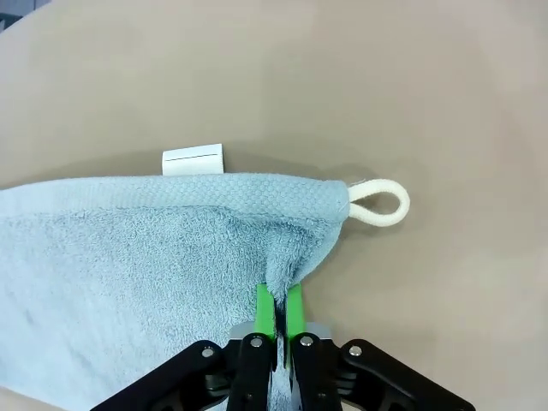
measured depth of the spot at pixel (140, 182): 0.13 m
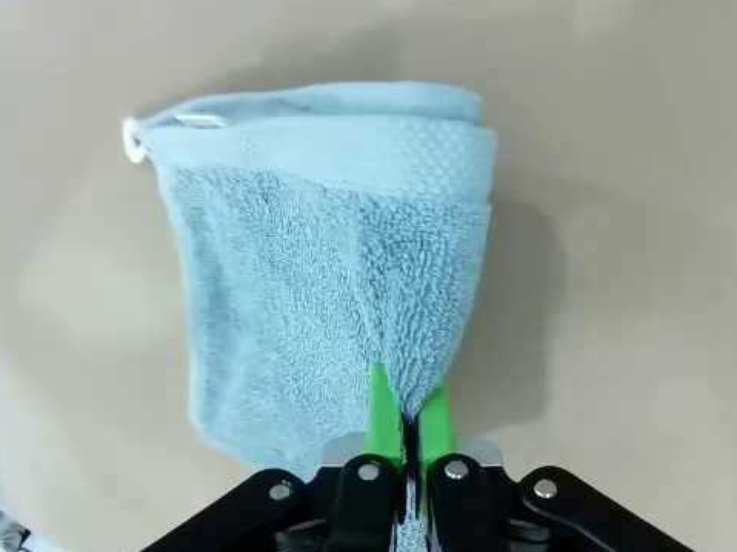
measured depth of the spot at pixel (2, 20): 0.27 m
